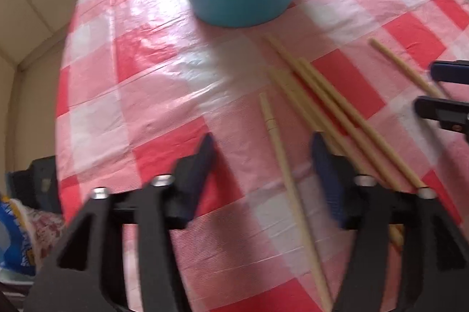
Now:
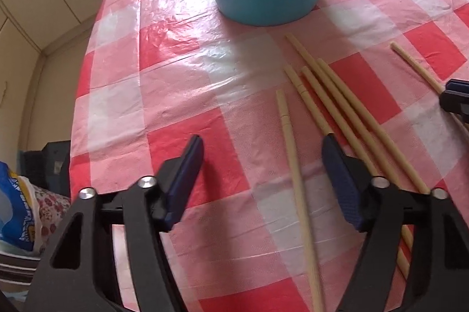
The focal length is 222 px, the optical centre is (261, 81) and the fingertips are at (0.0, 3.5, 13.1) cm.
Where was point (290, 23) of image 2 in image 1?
[266, 23]
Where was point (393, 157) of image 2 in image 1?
[382, 151]
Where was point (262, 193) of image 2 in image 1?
[256, 199]
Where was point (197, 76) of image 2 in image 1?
[176, 85]
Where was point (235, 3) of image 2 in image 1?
[210, 6]
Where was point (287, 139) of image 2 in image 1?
[275, 143]
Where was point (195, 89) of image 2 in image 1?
[177, 99]
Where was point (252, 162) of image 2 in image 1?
[242, 170]
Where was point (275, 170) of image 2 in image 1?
[266, 175]
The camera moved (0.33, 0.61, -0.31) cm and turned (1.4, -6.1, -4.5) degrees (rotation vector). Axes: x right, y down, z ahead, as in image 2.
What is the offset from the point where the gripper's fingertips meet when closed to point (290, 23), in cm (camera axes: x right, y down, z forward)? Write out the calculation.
Same point in image 1: (266, 23)
Lens distortion: small
Corrected for the turn = (266, 23) rotated by (-1.4, 6.1, 4.5) degrees = (294, 30)
Shift in y = 30 - 23 = 7 px, too small to triangulate
Estimated depth ≈ 18.0 cm
Right of the camera ≈ 2.4 cm
Down from the camera ≈ -4.9 cm
Offset = (right, down, depth) - fingertips = (2.4, -4.9, 18.0) - (0.0, 3.5, 13.1) = (2.4, -8.4, 4.9) cm
Between the fingers? no
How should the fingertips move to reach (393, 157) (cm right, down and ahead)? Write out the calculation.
Same point in image 1: (382, 151)
Lens distortion: too large to triangulate
Estimated depth ≈ 11.3 cm
Right of the camera ≈ 8.1 cm
Down from the camera ≈ 4.7 cm
Offset = (right, down, depth) - fingertips = (8.1, 4.7, 11.3) - (0.0, 3.5, 13.1) = (8.1, 1.2, -1.8) cm
Between the fingers? no
